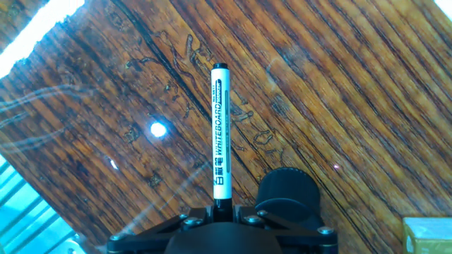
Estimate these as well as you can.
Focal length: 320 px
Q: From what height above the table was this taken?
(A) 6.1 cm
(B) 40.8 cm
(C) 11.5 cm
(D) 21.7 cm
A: (B) 40.8 cm
